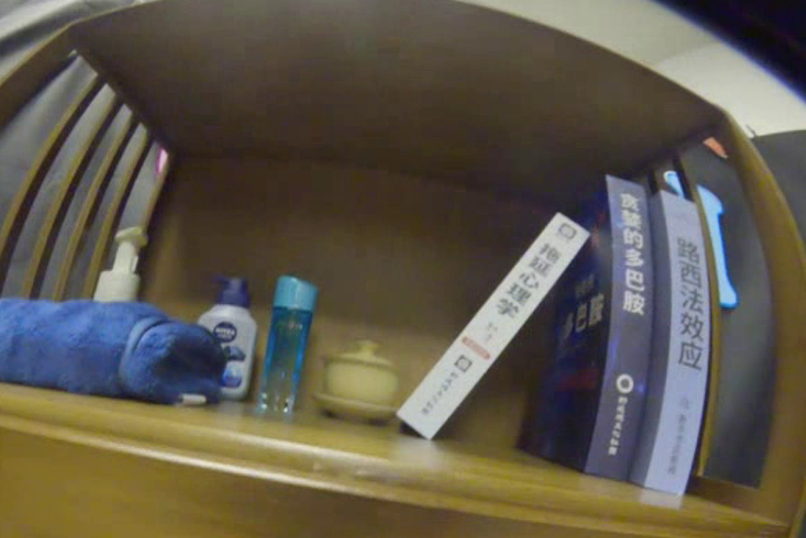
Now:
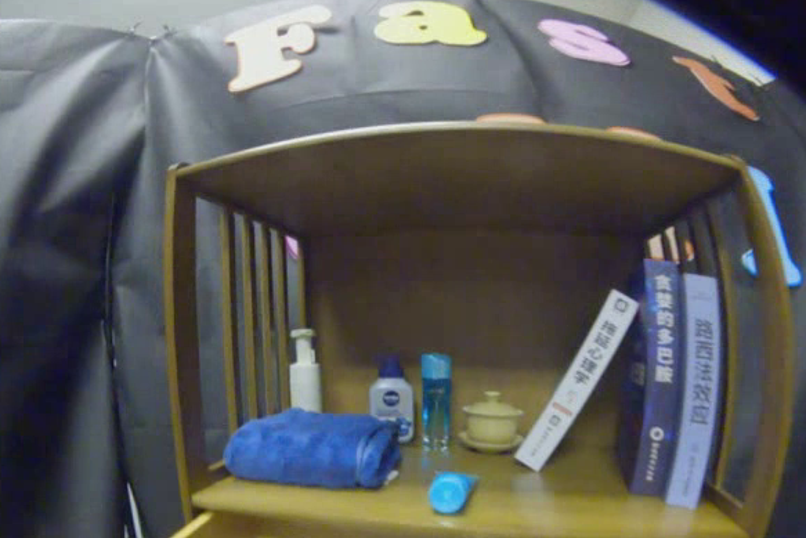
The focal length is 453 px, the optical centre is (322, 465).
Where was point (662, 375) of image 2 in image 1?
[632, 304]
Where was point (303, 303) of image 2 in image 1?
[147, 218]
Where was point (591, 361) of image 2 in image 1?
[522, 289]
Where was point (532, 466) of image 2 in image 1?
[422, 431]
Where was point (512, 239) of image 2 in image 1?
[424, 189]
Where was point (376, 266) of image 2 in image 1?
[251, 192]
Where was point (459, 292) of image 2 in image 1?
[344, 232]
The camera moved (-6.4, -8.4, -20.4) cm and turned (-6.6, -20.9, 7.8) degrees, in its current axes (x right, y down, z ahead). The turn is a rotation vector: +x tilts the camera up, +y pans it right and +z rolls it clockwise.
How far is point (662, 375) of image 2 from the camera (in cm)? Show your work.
In image 1: (632, 304)
Lens distortion: too large to triangulate
Depth by eye: about 34.0 cm
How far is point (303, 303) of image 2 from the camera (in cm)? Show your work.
In image 1: (147, 218)
Lens distortion: too large to triangulate
Depth by eye: about 66.1 cm
